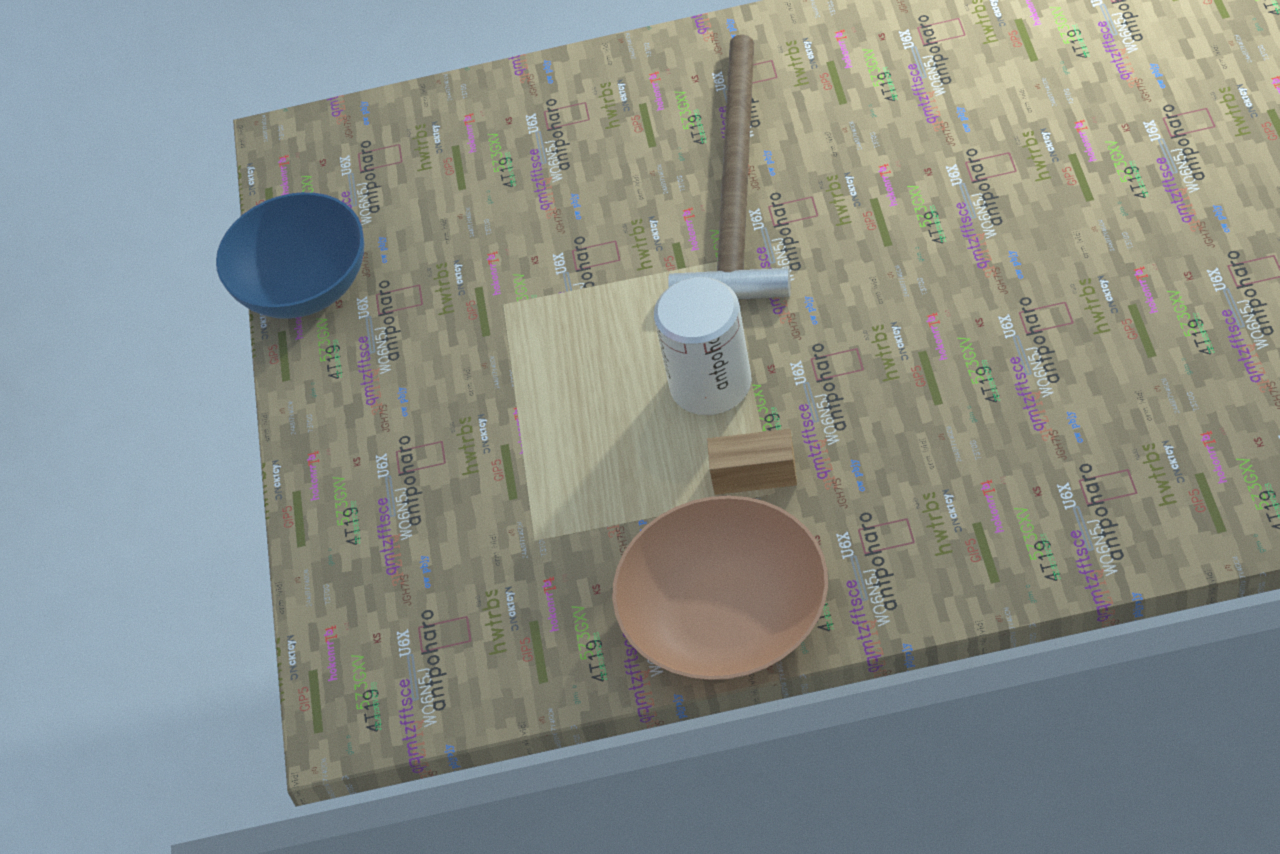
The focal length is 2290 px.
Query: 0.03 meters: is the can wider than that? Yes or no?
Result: yes
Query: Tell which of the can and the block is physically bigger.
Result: can
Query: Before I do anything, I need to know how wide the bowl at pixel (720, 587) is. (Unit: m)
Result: 0.18
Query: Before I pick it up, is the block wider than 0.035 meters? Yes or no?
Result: yes
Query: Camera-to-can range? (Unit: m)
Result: 1.95
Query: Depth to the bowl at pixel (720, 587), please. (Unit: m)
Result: 1.92
